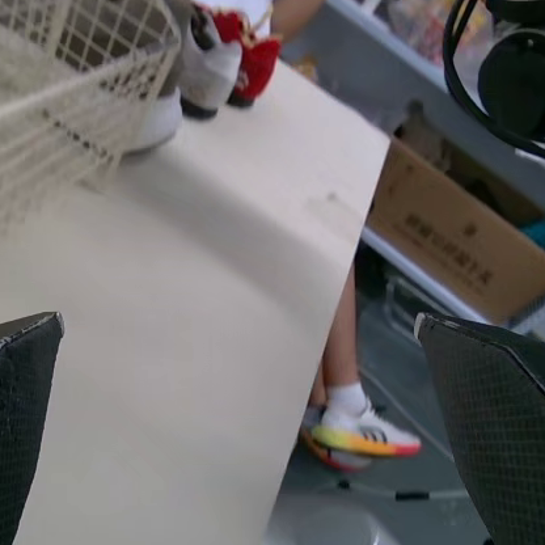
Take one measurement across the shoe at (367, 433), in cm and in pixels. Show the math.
Physical size ≈ 10.6 cm
Edges: (364, 453), (372, 407)
Size in pixels = √((372 - 364)² + (453 - 407)²) = 47 px
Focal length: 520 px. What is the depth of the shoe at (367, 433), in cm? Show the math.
Depth = focal length · physical size / size in pixels = 520 · 10.6 / 47 = 117.3 cm
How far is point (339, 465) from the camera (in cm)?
114.3
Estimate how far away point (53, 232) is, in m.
0.30
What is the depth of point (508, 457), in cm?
7.3
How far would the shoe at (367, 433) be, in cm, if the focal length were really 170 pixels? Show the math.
Depth = focal length · physical size / size in pixels = 170 · 10.6 / 47 = 38.3 cm
